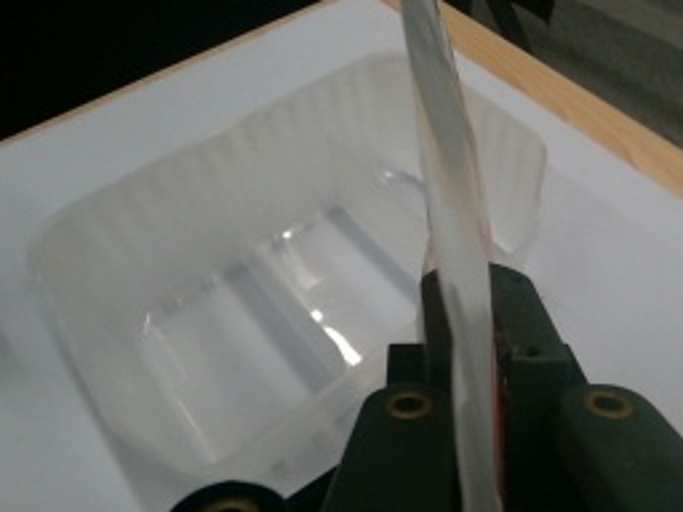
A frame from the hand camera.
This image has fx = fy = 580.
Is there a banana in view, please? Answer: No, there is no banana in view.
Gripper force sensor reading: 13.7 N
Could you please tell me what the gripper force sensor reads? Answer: The gripper force sensor reads 13.7 N.
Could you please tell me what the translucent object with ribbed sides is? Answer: A plastic tub.
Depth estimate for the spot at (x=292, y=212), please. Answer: Somewhere near 0.390 m.
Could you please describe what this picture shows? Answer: A dark gripper holds a thin, pale item with a shiny surface near an empty translucent plastic tub on a white tabletop with a wooden edge.
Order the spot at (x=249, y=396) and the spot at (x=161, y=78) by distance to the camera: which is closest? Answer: Should be the spot at (x=249, y=396).
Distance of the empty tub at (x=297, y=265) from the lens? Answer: Somewhere near 0.377 m.
